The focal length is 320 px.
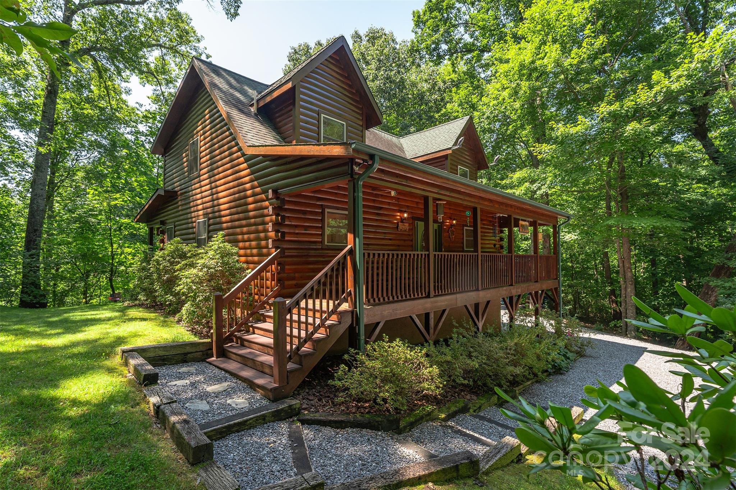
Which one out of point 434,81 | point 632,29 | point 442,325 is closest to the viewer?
point 442,325

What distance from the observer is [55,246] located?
15805mm

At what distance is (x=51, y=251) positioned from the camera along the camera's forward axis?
15.6m

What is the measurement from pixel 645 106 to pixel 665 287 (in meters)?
10.8

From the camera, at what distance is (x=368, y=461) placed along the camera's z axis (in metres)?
3.74

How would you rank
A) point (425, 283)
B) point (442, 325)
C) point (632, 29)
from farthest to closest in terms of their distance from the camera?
1. point (632, 29)
2. point (442, 325)
3. point (425, 283)

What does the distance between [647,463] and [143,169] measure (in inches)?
984

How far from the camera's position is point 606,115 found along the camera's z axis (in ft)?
41.8

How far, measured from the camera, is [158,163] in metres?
22.0

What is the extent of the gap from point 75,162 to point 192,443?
2260cm

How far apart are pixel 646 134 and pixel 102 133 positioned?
73.7 ft

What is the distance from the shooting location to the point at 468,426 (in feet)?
17.1

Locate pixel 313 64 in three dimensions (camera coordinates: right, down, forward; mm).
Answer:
(-1491, -4994, 8766)

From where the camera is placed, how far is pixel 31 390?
165 inches

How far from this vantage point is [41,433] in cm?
330

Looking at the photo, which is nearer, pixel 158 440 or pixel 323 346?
pixel 158 440

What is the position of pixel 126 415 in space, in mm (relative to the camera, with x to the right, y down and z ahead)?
(-2909, 2058, 3832)

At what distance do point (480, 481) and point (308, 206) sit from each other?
6352 mm

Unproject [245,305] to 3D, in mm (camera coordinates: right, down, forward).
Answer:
(-2946, 1462, 7652)

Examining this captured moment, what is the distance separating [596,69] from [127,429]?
815 inches

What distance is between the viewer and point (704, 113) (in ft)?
50.2

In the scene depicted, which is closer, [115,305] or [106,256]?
[115,305]

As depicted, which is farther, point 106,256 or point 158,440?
point 106,256
